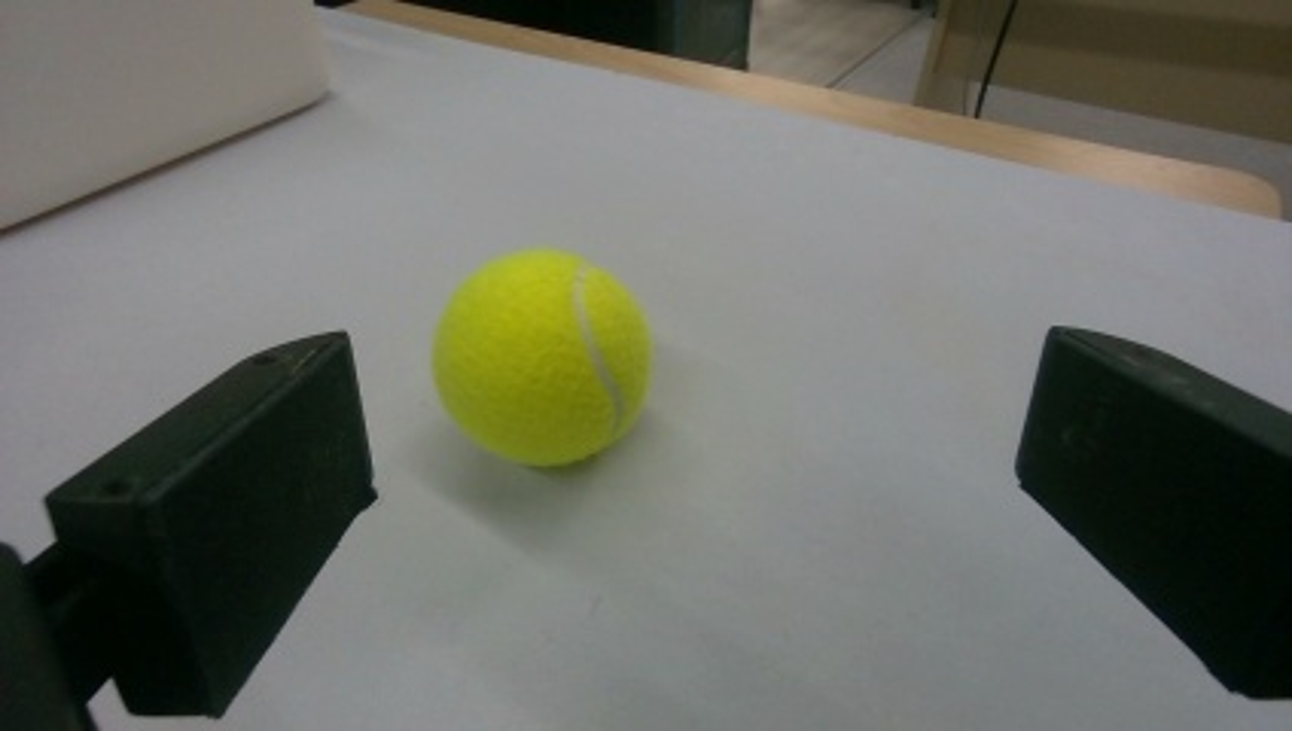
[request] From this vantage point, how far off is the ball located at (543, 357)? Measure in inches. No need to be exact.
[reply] ~7 inches.
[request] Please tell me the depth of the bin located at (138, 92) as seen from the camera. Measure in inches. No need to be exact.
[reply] ~14 inches.
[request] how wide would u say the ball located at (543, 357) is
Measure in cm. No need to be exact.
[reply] ~6 centimetres.
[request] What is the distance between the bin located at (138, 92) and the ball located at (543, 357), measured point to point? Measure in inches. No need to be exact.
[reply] ~13 inches.
